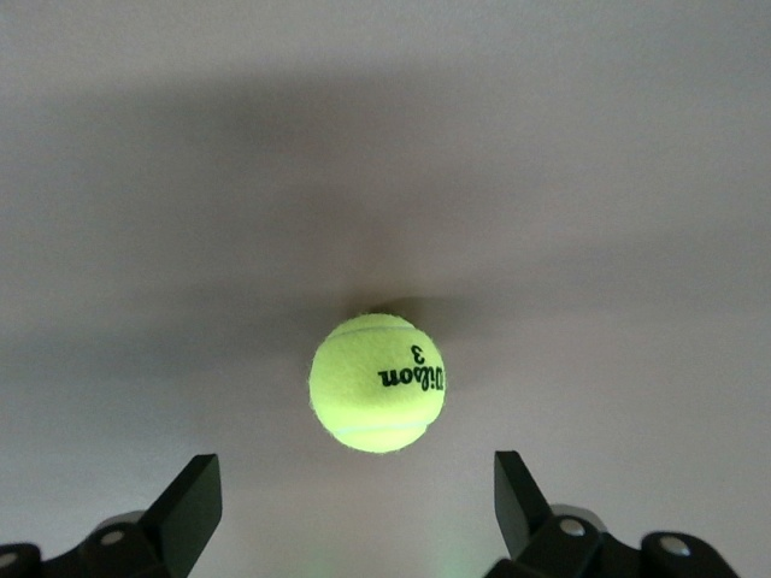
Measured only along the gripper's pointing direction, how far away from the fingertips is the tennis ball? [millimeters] 36 millimeters
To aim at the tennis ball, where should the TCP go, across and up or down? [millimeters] 6 millimeters right, then 17 millimeters up
